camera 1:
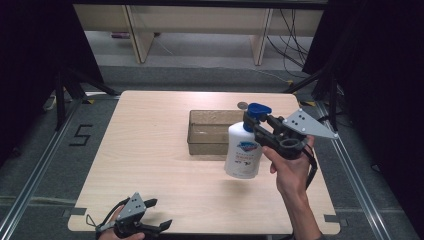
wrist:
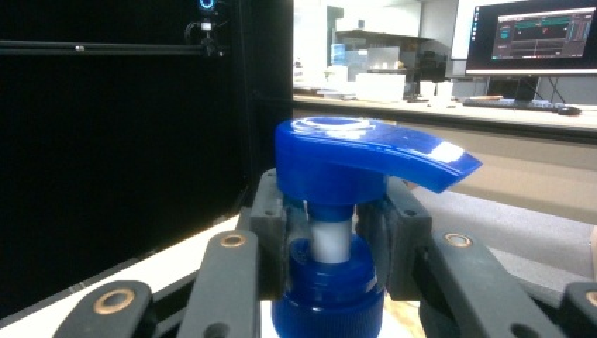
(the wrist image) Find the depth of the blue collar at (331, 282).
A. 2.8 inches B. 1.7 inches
A
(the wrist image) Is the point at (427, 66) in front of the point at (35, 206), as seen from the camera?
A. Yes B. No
B
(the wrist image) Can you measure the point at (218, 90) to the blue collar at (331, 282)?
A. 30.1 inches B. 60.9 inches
B
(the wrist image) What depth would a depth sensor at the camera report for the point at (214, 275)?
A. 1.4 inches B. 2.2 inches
B
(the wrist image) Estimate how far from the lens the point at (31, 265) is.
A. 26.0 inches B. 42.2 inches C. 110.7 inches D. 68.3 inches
B
